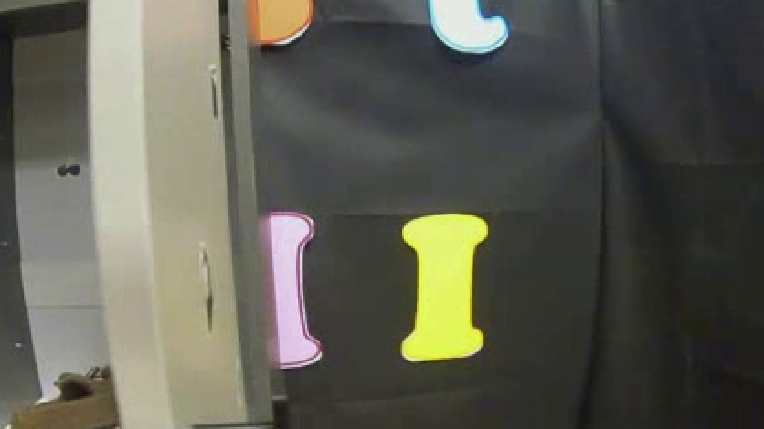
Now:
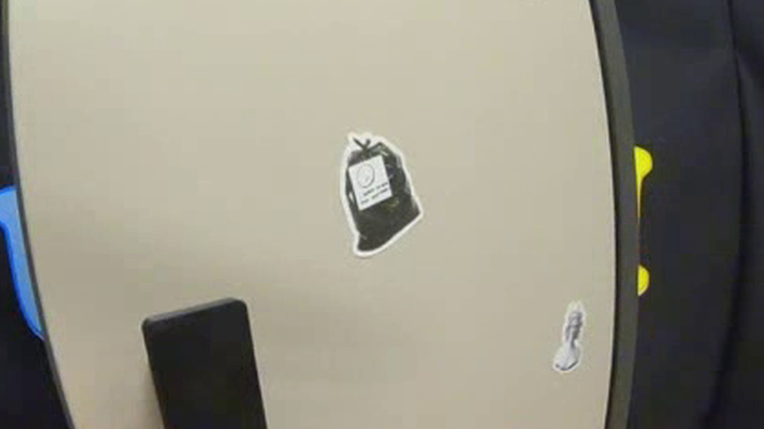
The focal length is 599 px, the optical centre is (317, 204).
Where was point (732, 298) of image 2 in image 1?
[584, 361]
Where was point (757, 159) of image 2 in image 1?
[615, 226]
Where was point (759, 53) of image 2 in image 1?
[625, 120]
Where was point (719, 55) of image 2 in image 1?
[579, 122]
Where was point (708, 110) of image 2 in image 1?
[560, 177]
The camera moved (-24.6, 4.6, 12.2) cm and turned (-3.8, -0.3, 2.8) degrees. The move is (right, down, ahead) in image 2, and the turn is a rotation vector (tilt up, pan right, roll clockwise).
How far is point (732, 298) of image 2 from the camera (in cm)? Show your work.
In image 1: (584, 361)
Lens distortion: too large to triangulate
Depth by eye ≈ 90.7 cm
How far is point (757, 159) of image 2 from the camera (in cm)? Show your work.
In image 1: (615, 226)
Lens distortion: too large to triangulate
Depth by eye ≈ 85.9 cm
